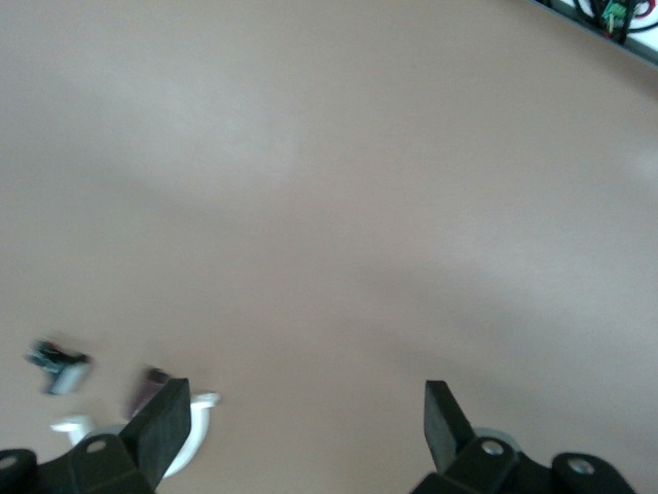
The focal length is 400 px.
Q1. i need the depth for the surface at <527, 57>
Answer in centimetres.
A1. Approximately 44.5 cm

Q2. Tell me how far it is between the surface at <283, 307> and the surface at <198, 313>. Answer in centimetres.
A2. Approximately 10.5 cm

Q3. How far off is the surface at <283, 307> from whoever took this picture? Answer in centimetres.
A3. Approximately 48.6 cm

